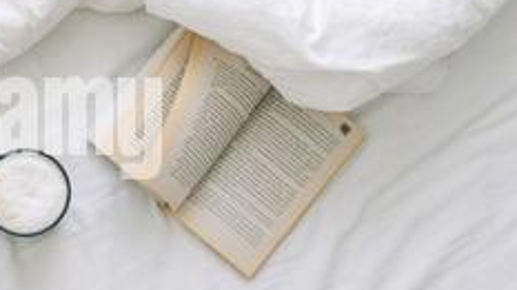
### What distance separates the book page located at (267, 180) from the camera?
1.48 m.

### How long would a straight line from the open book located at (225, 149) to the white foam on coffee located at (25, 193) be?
0.21 m.

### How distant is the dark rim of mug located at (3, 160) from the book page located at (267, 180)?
0.26 m.

